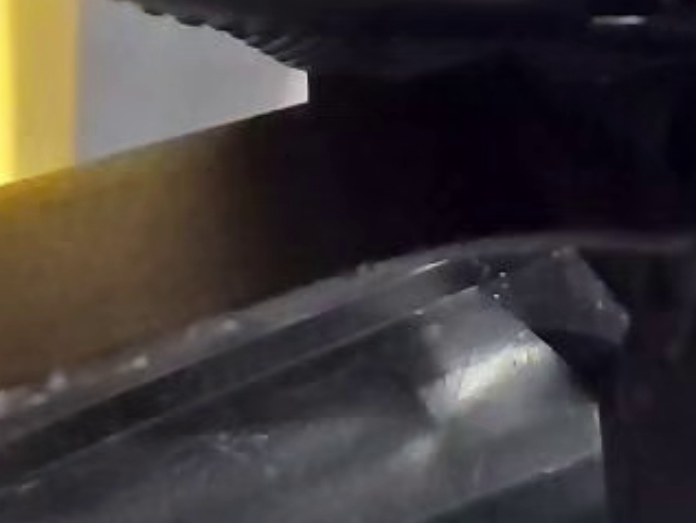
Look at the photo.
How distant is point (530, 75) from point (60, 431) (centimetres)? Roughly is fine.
9

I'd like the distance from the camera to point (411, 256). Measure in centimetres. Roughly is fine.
8

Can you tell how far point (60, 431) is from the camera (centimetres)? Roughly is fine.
12

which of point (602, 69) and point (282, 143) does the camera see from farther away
point (282, 143)

